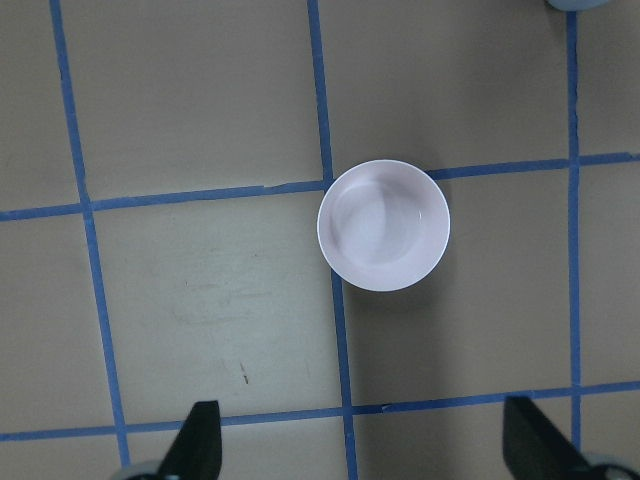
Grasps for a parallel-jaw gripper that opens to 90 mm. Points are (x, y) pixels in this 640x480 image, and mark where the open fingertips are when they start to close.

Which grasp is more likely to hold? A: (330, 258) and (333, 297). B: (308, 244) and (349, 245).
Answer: B

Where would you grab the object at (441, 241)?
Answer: [[396, 248], [454, 249]]

